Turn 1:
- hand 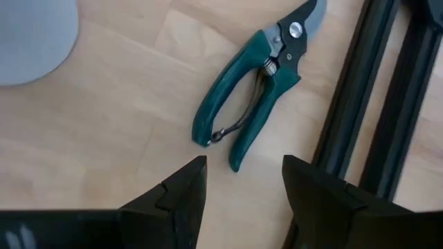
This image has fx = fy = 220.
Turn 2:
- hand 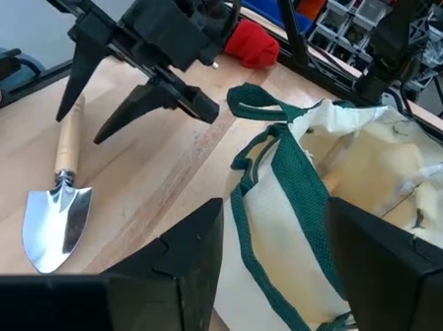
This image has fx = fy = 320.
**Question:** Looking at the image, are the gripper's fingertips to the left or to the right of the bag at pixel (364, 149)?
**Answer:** left

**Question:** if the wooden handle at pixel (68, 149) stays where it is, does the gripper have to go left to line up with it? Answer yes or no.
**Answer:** yes

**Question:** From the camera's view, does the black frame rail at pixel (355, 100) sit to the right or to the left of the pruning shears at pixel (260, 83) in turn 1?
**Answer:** right

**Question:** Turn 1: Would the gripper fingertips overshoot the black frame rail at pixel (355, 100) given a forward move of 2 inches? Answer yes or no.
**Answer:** no

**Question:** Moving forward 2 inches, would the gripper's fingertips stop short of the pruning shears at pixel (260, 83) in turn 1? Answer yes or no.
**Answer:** yes

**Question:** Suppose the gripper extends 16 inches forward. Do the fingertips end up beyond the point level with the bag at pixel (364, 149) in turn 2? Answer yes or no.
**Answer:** yes

